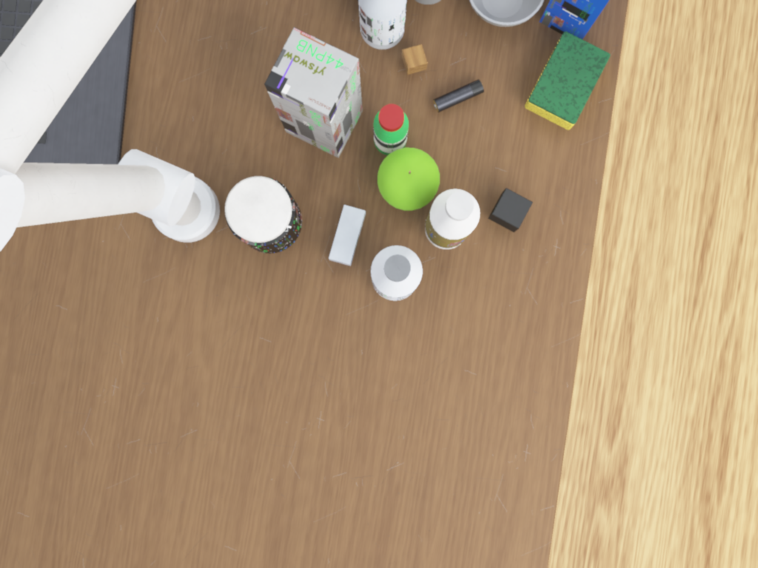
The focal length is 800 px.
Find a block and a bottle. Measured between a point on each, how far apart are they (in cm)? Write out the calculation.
Block: at (347, 235), depth ≈ 101.5 cm
Bottle: at (390, 129), depth ≈ 93.6 cm
Difference in the image plane ≈ 13.1 cm
Depth difference = 101.5 - 93.6 = 7.9 cm
Distance = √(difference in the image plane² + depth difference²) = √(13.1² + 7.9²) = 15.3 cm
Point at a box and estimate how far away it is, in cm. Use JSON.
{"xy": [316, 92], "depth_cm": 84.7}
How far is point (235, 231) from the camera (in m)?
0.928
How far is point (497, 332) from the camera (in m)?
1.030
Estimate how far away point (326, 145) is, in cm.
100.1
